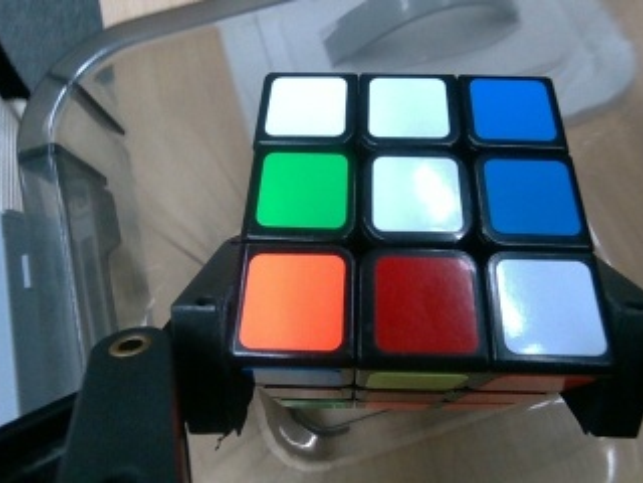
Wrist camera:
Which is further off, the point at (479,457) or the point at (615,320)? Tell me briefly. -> The point at (479,457), I'd say.
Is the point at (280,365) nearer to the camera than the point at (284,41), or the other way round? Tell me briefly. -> That's the point at (280,365).
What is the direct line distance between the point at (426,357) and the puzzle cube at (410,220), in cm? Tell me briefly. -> About 2.3 cm.
